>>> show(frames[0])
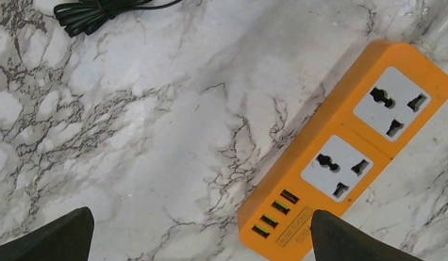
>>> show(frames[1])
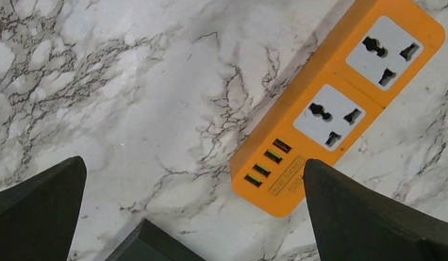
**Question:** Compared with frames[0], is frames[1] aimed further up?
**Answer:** No

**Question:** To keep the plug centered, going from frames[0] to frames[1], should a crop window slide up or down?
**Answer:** Up

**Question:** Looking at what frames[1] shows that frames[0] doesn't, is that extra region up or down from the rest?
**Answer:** Down

